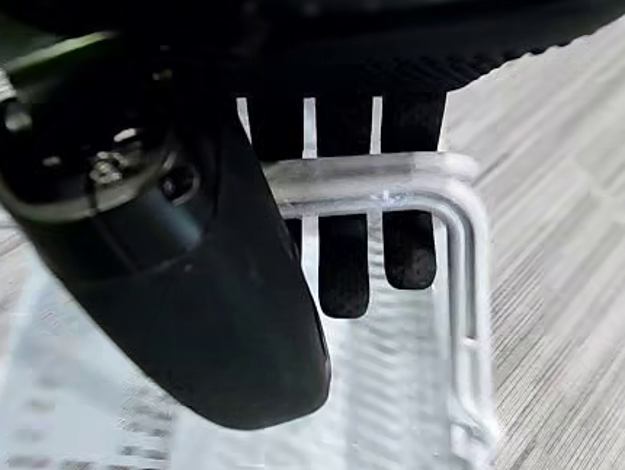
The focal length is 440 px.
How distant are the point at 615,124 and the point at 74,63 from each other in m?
1.148

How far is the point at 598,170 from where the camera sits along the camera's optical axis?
88.5 centimetres

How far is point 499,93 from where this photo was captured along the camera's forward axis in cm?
90.9

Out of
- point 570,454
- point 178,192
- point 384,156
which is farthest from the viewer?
point 570,454

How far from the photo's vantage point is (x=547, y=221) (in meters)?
0.808

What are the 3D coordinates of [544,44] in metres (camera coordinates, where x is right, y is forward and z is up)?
(0.035, 0.066, 0.029)

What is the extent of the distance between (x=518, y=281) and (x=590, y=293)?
5.60 inches

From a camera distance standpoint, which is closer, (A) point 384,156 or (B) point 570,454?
(A) point 384,156

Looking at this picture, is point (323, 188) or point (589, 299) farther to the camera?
point (589, 299)

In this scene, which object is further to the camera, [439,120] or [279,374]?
[439,120]

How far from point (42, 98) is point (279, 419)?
0.074 m

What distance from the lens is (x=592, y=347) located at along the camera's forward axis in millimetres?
735

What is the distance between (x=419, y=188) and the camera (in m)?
0.109

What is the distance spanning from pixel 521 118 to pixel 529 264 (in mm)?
318

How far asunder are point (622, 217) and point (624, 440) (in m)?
0.407

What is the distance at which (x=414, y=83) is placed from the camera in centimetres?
7.7

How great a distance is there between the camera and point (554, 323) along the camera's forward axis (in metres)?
0.733

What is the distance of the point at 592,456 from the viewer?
0.669 m

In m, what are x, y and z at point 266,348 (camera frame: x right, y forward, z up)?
(-0.008, 0.080, -0.021)

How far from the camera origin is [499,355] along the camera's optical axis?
27.10 inches

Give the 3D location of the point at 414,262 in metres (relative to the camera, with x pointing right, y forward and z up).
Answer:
(0.028, 0.121, -0.007)

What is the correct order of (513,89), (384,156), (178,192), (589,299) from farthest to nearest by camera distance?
(513,89) → (589,299) → (384,156) → (178,192)

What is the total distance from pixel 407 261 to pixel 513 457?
2.186 feet
